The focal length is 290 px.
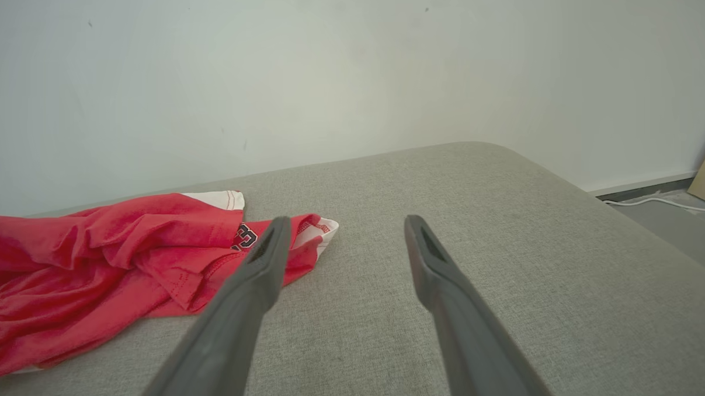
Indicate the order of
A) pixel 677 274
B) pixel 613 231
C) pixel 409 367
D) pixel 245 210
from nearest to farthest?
pixel 409 367 < pixel 677 274 < pixel 613 231 < pixel 245 210

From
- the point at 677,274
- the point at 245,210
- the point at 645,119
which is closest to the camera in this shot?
the point at 677,274

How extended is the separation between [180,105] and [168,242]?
15.15 inches

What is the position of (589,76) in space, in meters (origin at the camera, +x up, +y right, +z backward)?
(0.256, 0.498, -0.575)

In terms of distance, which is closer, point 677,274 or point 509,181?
point 677,274

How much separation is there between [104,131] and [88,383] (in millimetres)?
491

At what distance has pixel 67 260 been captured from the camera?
0.22 m

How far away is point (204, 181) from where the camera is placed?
580mm

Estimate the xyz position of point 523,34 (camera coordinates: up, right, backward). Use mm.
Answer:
(307, 321, -519)

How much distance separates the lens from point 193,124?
524 millimetres

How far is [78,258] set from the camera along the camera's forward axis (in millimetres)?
215

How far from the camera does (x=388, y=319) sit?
194 millimetres

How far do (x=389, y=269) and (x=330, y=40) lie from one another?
0.42 metres

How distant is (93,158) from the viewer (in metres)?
0.52

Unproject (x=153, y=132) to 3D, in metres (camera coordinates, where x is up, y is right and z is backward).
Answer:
(0.120, -0.363, -0.519)

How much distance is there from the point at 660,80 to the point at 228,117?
3.082 ft

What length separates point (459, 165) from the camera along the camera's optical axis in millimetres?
380

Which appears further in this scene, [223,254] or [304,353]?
[223,254]

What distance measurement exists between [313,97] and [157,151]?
311mm

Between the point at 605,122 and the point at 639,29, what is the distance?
0.647 feet

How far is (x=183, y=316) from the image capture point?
210 millimetres

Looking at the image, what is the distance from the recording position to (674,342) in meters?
0.16

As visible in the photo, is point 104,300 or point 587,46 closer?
point 104,300
